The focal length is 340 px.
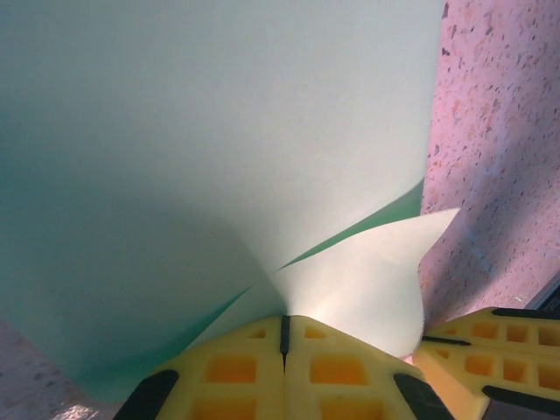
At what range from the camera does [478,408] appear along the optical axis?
0.126 m

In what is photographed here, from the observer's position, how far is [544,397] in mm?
117

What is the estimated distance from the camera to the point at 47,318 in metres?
0.056

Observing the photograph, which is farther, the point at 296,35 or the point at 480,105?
the point at 480,105

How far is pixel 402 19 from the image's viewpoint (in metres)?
0.077

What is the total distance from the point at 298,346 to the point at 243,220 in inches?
1.14

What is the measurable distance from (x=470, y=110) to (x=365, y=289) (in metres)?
0.067

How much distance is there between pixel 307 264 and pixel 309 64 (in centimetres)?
4.9

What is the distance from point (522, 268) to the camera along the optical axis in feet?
0.755

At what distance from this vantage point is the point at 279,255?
8.2cm

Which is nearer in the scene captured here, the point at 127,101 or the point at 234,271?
the point at 127,101

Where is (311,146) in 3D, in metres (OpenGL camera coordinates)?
(0.007, 0.014, -0.075)

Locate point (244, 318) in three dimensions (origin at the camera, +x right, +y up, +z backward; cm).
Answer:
(-0.9, -2.7, -8.4)

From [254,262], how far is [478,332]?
13.1 centimetres

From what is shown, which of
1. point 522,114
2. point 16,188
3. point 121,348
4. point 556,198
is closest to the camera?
point 16,188

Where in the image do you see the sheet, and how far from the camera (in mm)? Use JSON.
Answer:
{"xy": [219, 140], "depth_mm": 62}

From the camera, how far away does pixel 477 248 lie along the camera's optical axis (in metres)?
0.162

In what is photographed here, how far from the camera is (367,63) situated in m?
0.076
